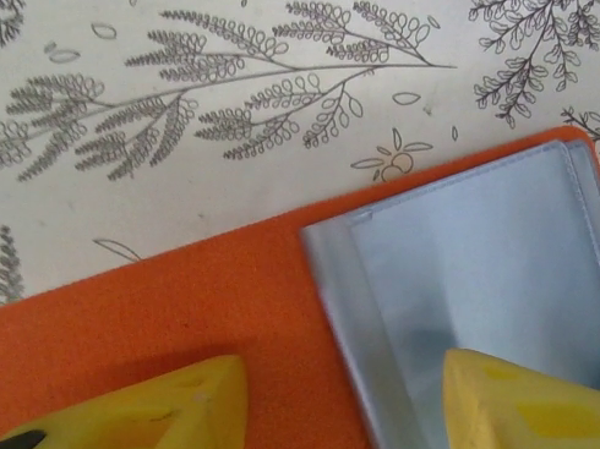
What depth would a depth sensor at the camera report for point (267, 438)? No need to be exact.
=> 10 cm
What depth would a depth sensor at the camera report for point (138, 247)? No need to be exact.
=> 11 cm
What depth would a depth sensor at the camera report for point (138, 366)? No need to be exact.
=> 10 cm
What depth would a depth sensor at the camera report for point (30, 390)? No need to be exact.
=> 10 cm
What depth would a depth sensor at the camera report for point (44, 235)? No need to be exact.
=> 11 cm
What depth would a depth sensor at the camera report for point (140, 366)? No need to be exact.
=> 10 cm
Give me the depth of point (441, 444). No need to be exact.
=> 10 cm
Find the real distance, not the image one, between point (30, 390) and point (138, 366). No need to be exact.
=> 2 cm
